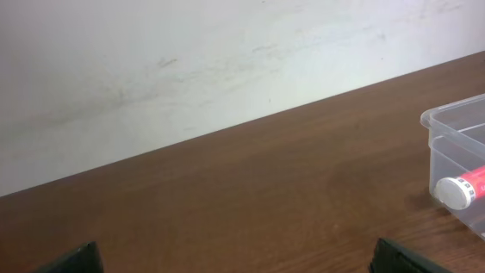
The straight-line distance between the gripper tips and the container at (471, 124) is 0.317 meters.
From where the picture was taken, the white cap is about 0.279 meters away.
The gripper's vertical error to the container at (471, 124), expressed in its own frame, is 0.026 meters down.
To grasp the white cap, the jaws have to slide right.
